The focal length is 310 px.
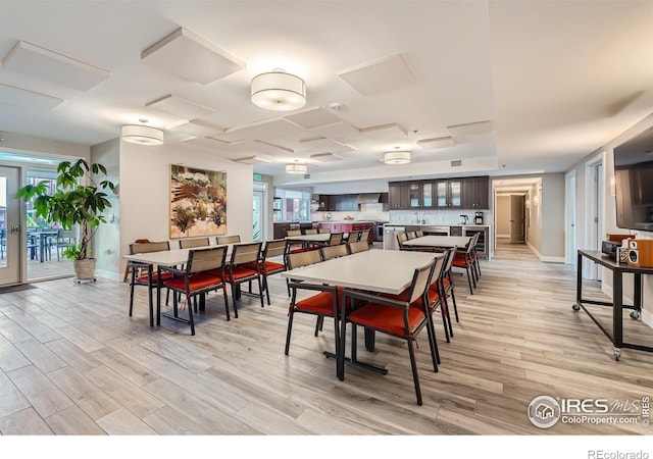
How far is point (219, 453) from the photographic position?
1461 millimetres

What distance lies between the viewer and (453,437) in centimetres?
157

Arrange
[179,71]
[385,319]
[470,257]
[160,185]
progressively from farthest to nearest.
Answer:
[160,185] → [470,257] → [179,71] → [385,319]

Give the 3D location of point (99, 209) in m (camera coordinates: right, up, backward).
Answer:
(-3.86, 0.34, -5.18)

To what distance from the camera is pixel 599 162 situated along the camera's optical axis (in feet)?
15.8

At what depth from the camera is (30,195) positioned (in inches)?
192

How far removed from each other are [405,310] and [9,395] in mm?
2549

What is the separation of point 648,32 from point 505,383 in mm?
2289

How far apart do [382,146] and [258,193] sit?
16.6ft

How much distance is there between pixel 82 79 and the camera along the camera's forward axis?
113 inches

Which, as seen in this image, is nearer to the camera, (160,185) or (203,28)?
(203,28)

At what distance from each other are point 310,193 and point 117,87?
9842 mm

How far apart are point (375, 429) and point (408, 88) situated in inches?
121

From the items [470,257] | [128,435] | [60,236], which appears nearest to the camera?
[128,435]

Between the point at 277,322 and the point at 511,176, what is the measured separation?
7.50 metres

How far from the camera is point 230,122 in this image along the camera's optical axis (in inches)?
175

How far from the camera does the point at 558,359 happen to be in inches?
94.6

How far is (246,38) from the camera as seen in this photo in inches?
90.7

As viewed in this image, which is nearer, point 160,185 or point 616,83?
point 616,83

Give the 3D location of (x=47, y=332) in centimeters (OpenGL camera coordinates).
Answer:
(-271, -100, -296)

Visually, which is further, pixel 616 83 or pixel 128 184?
pixel 128 184

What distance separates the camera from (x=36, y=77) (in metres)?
2.82

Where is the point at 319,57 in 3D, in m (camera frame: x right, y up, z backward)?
(-0.06, 1.46, -2.58)
